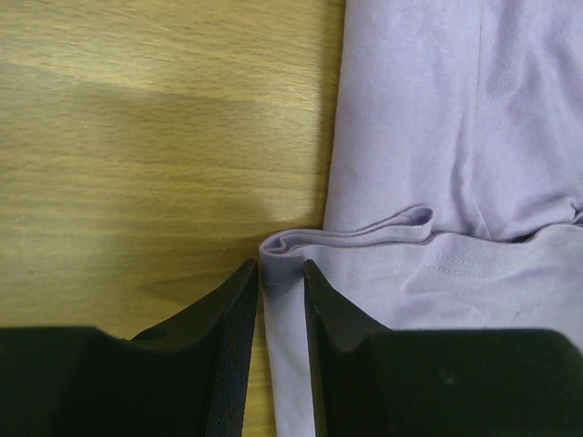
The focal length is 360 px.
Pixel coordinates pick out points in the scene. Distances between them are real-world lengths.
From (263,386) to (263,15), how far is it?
0.549 feet

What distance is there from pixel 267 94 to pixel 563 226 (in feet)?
0.540

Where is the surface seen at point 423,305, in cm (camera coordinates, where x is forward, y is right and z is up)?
(18.4, 6.7, -4.3)

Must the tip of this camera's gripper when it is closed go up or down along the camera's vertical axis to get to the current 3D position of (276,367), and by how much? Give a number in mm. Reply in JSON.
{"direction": "down", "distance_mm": 49}

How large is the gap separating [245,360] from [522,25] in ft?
0.592

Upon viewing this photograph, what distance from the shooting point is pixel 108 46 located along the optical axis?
0.398 feet

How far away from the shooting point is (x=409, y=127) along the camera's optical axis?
0.152 meters

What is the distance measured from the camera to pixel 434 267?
0.176m

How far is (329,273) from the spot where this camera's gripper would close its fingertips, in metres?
0.024

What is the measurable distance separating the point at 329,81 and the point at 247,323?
10.2cm

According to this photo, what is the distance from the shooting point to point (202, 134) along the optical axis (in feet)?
0.454

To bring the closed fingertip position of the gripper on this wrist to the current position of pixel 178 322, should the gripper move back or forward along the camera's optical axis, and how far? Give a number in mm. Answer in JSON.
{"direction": "back", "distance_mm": 67}

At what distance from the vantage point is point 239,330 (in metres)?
0.099

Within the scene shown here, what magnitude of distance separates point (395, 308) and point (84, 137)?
0.512 feet

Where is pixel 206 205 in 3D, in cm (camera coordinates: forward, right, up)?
(14.6, -3.6, 0.7)

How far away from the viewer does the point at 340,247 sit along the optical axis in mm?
156

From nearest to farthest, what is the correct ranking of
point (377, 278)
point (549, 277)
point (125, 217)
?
point (125, 217), point (377, 278), point (549, 277)

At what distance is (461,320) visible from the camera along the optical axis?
0.640 feet

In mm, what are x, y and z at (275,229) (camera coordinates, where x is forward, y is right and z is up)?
(159, -8, -3)

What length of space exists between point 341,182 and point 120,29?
0.098m

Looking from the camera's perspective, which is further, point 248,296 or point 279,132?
point 279,132

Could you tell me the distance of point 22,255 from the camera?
131mm

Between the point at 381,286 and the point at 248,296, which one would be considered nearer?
the point at 248,296

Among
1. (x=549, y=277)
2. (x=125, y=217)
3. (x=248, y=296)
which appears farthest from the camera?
(x=549, y=277)

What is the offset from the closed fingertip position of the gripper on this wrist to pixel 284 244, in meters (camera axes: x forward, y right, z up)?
(0.006, 0.002, 0.009)

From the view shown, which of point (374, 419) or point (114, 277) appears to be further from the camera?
point (114, 277)

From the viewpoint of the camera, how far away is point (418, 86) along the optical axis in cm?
14.7
